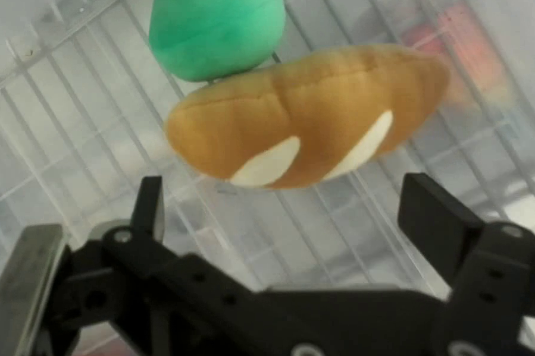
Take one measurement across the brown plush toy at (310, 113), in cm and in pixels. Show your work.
Physical size ≈ 6.0 cm
Edges: (294, 60), (330, 178)
Size in pixels = √((330 − 294)² + (178 − 60)²) = 123 px
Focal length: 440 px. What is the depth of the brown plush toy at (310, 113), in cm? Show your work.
Distance = focal length × physical size / size in pixels = 440 × 6.0 / 123 = 21.5 cm
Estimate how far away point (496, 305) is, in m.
0.08
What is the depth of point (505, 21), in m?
0.24
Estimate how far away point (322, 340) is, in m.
0.07
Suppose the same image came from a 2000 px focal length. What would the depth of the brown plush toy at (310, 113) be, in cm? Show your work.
Distance = focal length × physical size / size in pixels = 2000 × 6.0 / 123 = 97.6 cm
